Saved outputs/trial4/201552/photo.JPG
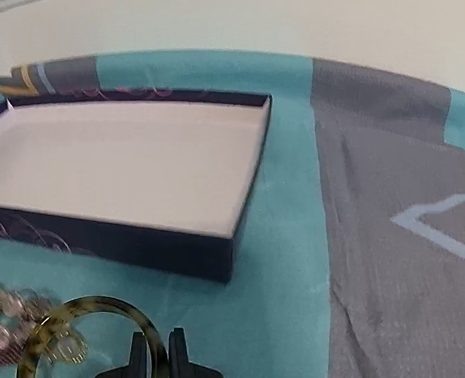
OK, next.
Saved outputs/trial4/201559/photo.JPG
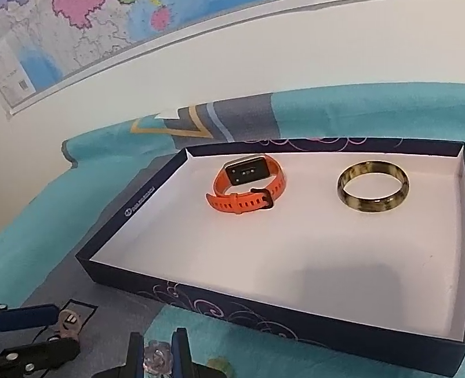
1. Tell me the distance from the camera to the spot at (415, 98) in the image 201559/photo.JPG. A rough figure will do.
333 mm.
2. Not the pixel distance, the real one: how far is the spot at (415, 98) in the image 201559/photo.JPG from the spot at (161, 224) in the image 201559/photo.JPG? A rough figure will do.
295 mm.
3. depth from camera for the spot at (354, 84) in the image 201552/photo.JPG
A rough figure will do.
370 mm.
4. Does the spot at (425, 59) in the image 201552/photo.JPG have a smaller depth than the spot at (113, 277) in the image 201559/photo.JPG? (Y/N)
N.
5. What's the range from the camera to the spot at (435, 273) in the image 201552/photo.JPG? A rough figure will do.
182 mm.
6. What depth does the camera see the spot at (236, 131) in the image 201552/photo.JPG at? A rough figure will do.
307 mm.
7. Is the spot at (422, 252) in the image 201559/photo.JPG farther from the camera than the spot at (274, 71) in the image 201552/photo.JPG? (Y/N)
N.
